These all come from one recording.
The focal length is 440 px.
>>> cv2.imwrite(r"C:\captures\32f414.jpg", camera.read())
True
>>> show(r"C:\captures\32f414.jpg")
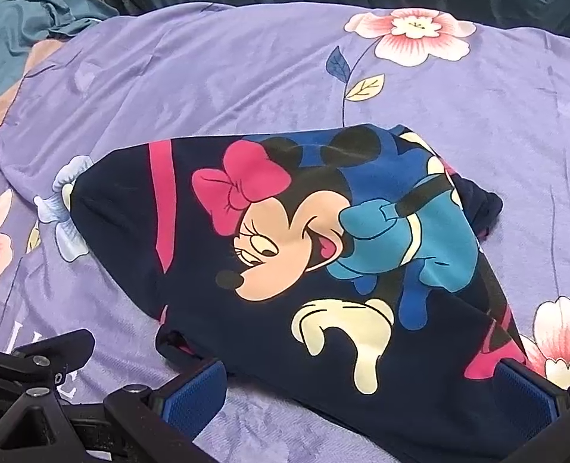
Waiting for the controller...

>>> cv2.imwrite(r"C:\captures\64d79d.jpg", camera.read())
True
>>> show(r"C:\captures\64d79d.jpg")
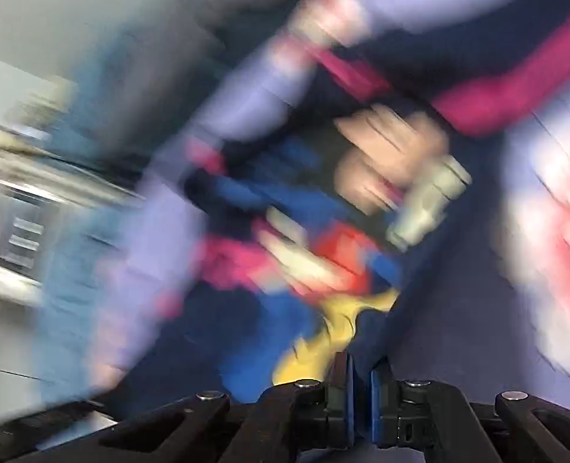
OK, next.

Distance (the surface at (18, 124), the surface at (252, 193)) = 2.013 m
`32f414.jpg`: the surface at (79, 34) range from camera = 0.574 m
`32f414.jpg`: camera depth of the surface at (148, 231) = 0.359 m
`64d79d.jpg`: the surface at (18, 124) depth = 1.899 m
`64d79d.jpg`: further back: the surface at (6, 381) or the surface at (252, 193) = the surface at (6, 381)
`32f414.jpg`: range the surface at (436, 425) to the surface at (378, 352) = 0.060 m
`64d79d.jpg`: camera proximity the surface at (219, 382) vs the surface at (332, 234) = the surface at (332, 234)
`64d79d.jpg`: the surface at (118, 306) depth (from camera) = 0.714 m
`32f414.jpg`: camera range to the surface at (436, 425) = 0.244 m
